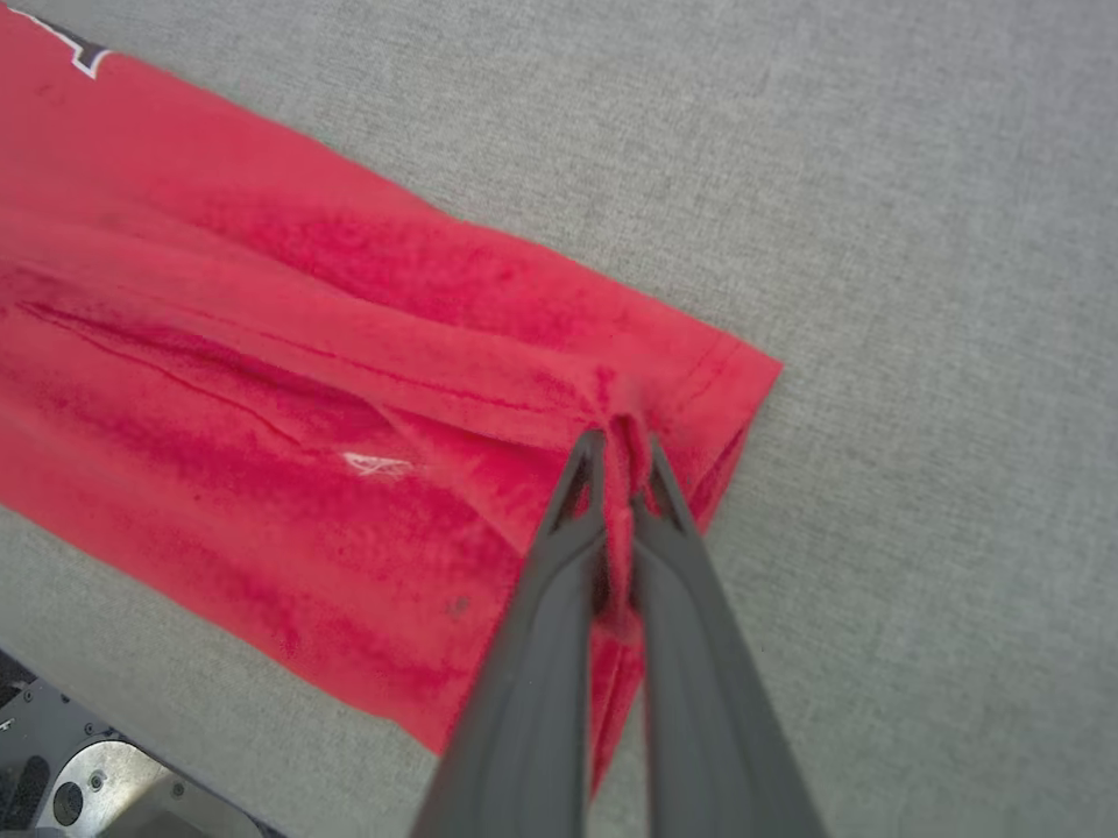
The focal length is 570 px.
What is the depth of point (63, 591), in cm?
17.4
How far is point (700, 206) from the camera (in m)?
0.161
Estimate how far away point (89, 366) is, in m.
0.168
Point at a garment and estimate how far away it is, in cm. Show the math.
Location: (263, 374)
Edge pixels: (144, 581), (340, 158)
Size in pixels = √((340 − 144)² + (581 − 158)²) = 466 px
Real size ≈ 13.9 cm
Distance from the camera = focal length × real size / size in pixels = 570 × 13.9 / 466 = 17.0 cm
